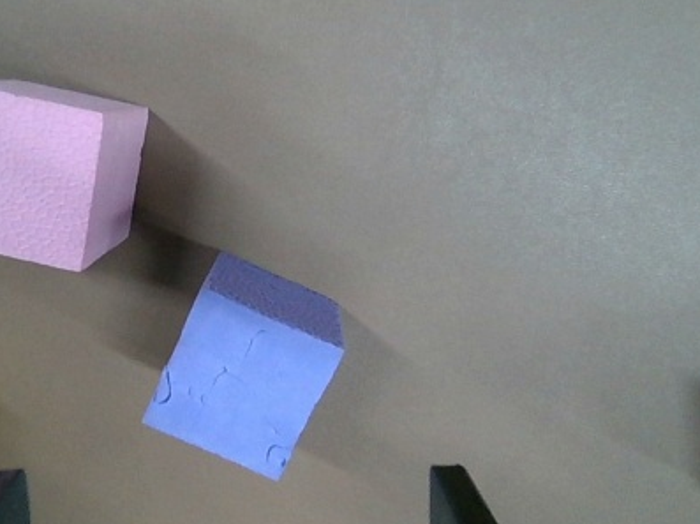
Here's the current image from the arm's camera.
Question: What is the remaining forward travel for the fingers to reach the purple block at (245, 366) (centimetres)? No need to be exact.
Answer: 10 cm forward.

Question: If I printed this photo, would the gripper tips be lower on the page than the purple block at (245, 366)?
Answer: Yes.

